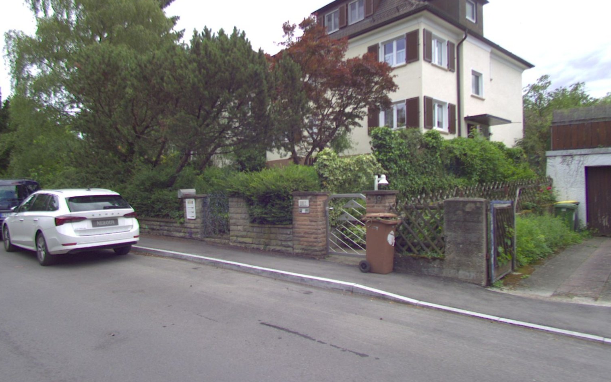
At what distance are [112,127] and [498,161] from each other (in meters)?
12.9

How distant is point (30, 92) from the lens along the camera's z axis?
1823 cm

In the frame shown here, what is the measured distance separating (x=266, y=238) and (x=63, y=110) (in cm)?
1723

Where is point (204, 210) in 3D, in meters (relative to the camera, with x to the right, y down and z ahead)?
(-2.55, 0.47, 10.00)

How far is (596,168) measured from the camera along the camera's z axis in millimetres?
12276

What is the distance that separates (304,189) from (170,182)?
16.1 feet

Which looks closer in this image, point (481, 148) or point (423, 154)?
point (423, 154)

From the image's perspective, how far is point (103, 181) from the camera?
14157 millimetres

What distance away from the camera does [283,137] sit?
36.7 ft

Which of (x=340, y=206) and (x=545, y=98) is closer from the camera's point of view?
(x=340, y=206)

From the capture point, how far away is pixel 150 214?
36.8ft

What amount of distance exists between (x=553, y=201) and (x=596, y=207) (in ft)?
7.14

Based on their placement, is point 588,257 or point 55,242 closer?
point 55,242

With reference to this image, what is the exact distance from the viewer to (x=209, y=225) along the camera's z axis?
10.1 m

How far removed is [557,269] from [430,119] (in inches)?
415

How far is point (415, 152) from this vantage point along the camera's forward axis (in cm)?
1115

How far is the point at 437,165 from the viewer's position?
12047 mm

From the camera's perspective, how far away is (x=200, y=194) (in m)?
11.0

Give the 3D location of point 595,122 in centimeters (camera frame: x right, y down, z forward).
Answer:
(822, -191, 1209)

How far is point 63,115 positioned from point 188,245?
15.4 metres

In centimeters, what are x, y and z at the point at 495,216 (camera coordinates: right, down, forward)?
(273, 36, 606)

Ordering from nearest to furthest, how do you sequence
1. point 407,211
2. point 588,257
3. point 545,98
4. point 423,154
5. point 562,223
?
point 407,211 < point 588,257 < point 562,223 < point 423,154 < point 545,98

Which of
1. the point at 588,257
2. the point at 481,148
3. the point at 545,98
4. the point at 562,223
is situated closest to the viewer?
the point at 588,257
